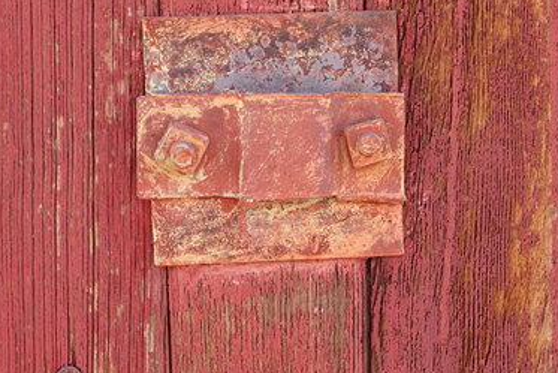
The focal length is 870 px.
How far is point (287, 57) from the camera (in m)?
0.341
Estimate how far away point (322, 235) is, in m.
0.344
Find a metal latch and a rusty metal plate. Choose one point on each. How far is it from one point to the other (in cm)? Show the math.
Metal latch: pixel (273, 138), depth ≈ 32.7 cm
Rusty metal plate: pixel (270, 147), depth ≈ 32.8 cm
Offset in the image plane ≈ 0.4 cm
Depth offset = 32.8 - 32.7 = 0.1 cm
Straight-line distance = sqrt(offset in the image plane^2 + depth offset^2) = sqrt(0.4^2 + 0.1^2) = 0.4 cm
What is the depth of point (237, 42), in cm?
34.0
